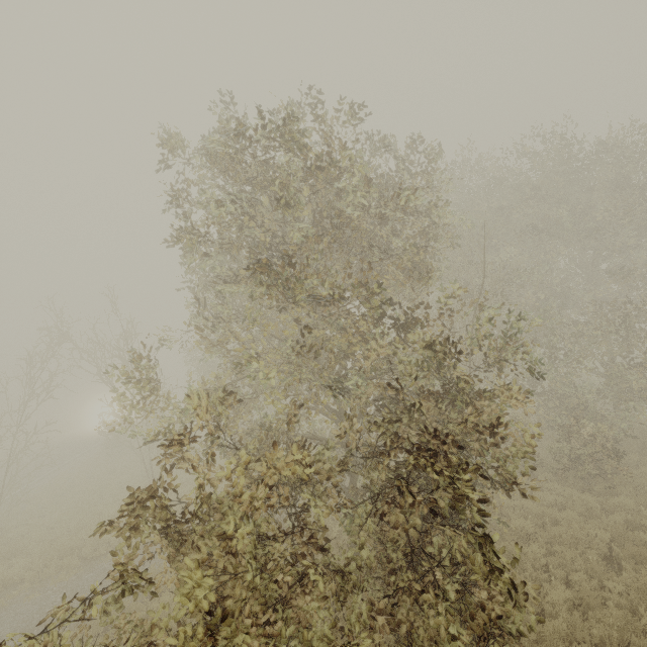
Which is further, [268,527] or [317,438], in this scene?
[317,438]

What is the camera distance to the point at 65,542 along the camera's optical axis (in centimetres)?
1253

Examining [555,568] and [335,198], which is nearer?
[335,198]

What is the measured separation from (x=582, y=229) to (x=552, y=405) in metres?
7.93

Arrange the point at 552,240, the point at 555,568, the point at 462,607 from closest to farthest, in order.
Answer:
the point at 462,607 → the point at 555,568 → the point at 552,240

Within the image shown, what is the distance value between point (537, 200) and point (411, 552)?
53.4 feet

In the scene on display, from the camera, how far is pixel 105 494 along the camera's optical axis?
17391mm

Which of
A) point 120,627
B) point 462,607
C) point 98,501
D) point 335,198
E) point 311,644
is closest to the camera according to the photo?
point 311,644

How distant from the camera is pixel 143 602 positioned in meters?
9.77

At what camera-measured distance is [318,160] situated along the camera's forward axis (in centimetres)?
546

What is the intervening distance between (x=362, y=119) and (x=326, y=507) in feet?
23.6

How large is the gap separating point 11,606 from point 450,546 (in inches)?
571

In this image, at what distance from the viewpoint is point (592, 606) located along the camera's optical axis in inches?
282

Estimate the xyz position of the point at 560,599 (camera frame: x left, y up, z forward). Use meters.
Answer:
(-5.37, -6.26, 7.33)

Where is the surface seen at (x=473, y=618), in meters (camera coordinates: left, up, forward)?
(-1.81, -3.56, 3.91)

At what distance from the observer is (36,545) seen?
13.4 m

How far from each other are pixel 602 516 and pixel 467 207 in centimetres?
1429

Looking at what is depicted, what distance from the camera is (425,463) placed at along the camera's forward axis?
4.06 meters

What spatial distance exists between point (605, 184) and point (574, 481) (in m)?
12.8

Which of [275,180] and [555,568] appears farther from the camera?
[555,568]

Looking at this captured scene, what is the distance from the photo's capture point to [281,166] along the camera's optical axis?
5.94 metres

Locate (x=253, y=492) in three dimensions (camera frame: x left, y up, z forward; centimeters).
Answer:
(87, -209, 400)
